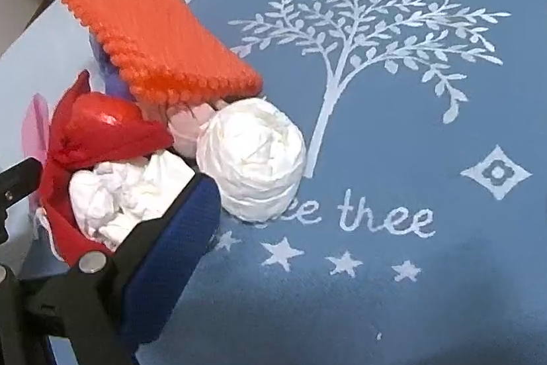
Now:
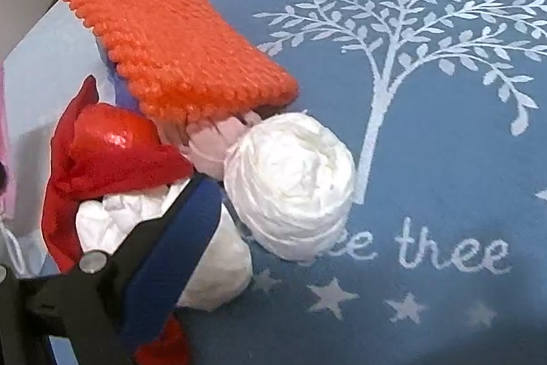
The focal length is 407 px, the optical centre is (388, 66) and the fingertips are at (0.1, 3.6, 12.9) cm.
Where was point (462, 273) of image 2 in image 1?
[393, 236]
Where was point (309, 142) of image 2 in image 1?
[265, 120]
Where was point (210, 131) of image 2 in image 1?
[186, 114]
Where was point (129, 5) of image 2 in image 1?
[121, 8]
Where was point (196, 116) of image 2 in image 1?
[175, 99]
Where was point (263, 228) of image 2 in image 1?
[226, 191]
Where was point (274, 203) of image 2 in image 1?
[235, 167]
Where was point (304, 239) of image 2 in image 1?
[259, 200]
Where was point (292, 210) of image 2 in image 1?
[249, 173]
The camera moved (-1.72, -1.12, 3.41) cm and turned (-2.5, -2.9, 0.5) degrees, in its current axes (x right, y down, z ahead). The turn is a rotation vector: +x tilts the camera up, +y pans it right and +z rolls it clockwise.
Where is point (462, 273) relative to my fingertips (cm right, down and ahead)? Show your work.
In image 1: (393, 236)
Lens distortion: too large to triangulate
Depth by eye: about 14.0 cm
Right of the camera: about 2.8 cm
Down from the camera: about 8.0 cm
From the fingertips = (right, down, depth) - fingertips = (2.8, 8.0, 14.0) - (0.1, 3.6, 12.9) = (2.7, 4.4, 1.1) cm
Is that point where the fingertips would close? no
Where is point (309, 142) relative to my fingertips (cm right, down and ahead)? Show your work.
In image 1: (265, 120)
Lens distortion: small
With the camera's turn undone = (265, 120) rotated by (2.5, 2.9, -0.5) degrees = (288, 102)
Disparity in y = 102 - 142 = -40 px
Pixels from centre = 102 - 66 = 36 px
Depth = (focal length * move down - pixels from centre * move ahead) / disparity = (407 * (-1.12) - 36 * 3.41) / (-40) = (-455.84 - 122.76) / (-40) = -578.6 / (-40) = 14.5 cm
Right of the camera = (x - centre x) * depth / focal length = (309 - 388) * 14.5 / 407 = -2.8 cm
Down from the camera = (y - centre y) * depth / focal length = (142 - 66) * 14.5 / 407 = 2.7 cm
From the fingertips = (right, down, depth) - fingertips = (-2.8, 2.7, 14.5) - (0.1, 3.6, 12.9) = (-2.9, -0.9, 1.6) cm
Is that point where the fingertips would close? no
